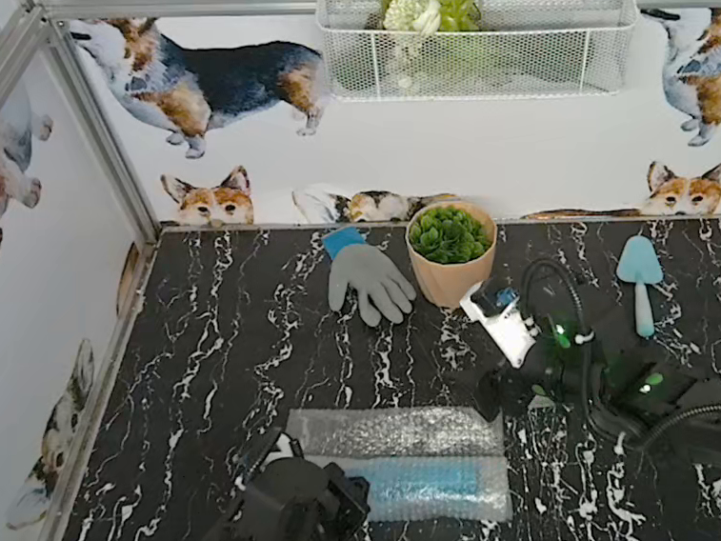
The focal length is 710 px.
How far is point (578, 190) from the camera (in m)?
1.257
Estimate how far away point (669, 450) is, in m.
0.613
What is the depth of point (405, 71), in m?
0.904
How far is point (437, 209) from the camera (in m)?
1.107
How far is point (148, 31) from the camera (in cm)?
99.6
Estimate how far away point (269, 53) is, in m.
1.027
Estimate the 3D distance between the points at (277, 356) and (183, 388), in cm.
13.9
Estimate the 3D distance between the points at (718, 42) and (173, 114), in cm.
83.0
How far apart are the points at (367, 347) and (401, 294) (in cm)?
9.9
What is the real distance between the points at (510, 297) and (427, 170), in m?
0.548
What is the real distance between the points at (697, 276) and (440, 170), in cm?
46.1
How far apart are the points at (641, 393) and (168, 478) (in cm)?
65.0
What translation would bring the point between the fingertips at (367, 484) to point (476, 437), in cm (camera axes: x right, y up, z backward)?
13.0, 2.4, -14.1
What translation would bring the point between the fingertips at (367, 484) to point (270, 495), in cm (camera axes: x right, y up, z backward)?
-5.1, 5.4, 22.6
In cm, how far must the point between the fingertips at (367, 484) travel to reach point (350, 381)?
24.6
